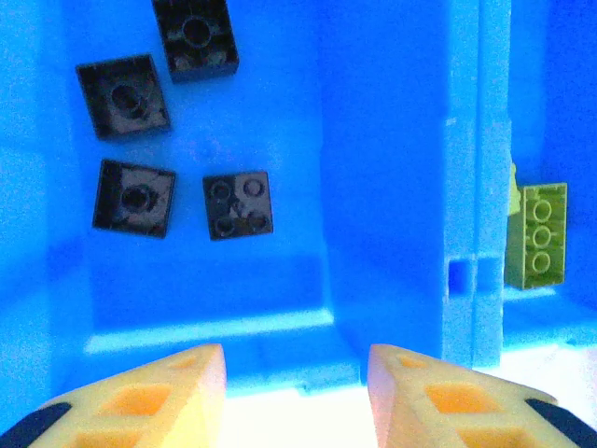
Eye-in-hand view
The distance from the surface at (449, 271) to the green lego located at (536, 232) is 0.16 m.
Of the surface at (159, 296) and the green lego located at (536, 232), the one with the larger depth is the green lego located at (536, 232).
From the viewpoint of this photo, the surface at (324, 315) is 0.21 m away.
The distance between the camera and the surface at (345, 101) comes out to 0.17 m.
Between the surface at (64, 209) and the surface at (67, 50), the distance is 0.08 m.
